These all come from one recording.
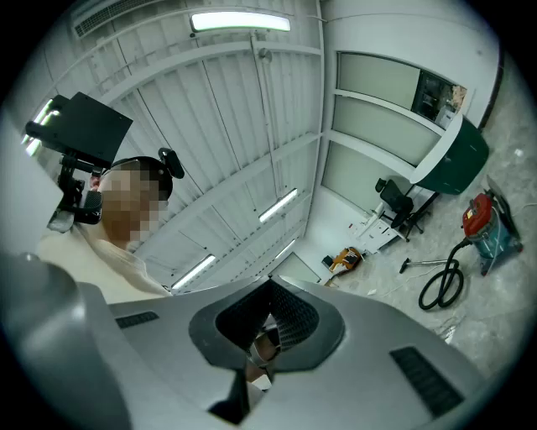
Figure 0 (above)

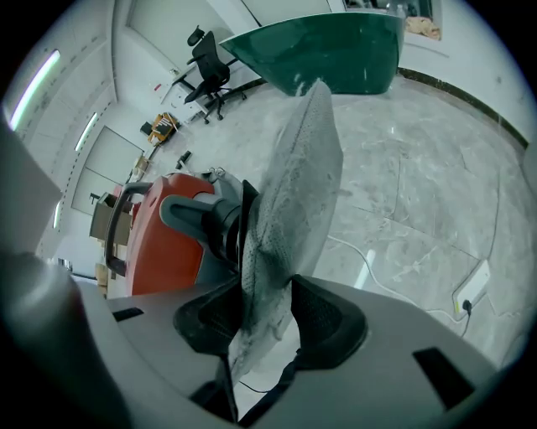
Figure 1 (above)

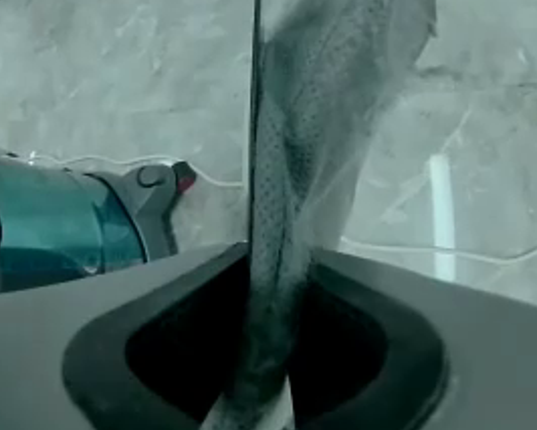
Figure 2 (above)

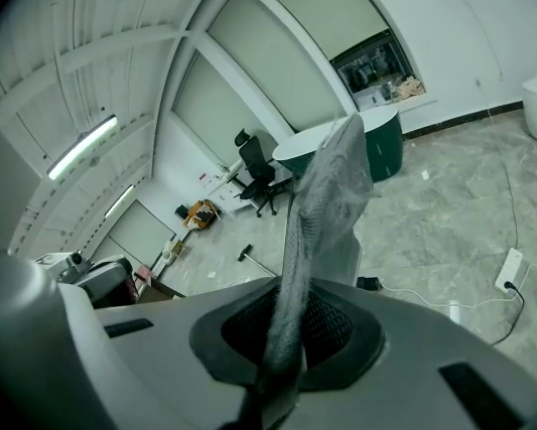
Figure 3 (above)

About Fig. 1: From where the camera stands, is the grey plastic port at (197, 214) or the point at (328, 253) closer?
the grey plastic port at (197, 214)

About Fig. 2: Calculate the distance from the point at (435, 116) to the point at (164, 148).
0.47 m

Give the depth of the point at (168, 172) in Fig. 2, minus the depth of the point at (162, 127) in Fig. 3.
-2.39 m

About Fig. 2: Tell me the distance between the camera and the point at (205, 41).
0.53 m

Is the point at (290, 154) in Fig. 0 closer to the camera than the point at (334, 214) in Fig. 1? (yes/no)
no

